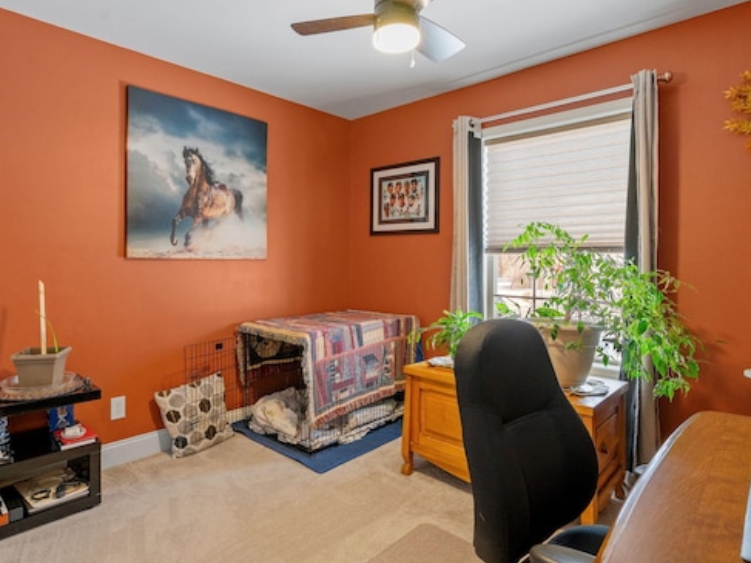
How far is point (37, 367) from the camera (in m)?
2.178
